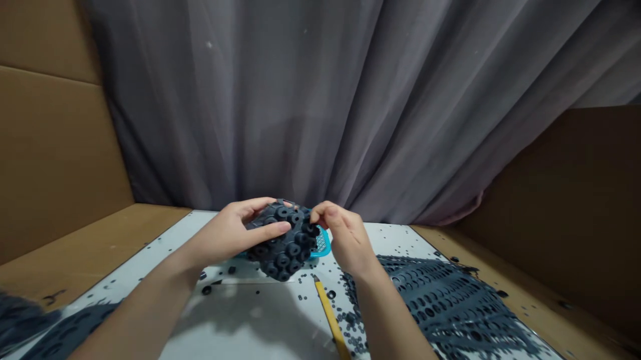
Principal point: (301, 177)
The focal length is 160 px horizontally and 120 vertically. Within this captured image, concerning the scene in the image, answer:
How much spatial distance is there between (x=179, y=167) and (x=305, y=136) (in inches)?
15.03

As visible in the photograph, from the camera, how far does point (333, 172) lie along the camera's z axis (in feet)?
1.498

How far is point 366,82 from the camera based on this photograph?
0.319 meters

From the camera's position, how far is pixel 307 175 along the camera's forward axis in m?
0.449

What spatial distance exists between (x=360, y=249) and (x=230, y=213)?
0.144 m

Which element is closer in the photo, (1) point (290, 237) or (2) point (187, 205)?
(1) point (290, 237)

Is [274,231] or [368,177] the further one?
[368,177]

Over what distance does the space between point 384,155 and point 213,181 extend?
0.510m

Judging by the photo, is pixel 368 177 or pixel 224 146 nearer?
pixel 224 146

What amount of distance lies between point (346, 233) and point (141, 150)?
590 mm

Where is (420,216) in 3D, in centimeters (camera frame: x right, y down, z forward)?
(44.1, 19.4, 58.1)

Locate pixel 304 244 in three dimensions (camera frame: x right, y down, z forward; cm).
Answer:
(0.4, 10.8, 18.7)

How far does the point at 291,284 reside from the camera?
322 mm

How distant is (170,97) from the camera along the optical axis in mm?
342

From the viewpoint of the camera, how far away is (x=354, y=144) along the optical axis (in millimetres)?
389

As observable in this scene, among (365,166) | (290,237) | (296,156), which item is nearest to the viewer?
(290,237)

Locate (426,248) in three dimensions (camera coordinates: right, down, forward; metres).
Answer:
(0.386, 0.295, 0.481)

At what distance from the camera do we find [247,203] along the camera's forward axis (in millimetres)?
183

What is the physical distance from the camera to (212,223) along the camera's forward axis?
0.529ft

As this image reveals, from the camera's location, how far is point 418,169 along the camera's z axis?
0.471 meters

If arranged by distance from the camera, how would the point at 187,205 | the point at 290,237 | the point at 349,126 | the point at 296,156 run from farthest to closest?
the point at 187,205 > the point at 296,156 > the point at 349,126 > the point at 290,237

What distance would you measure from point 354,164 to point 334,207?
0.279 m

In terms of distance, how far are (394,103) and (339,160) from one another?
0.652 ft
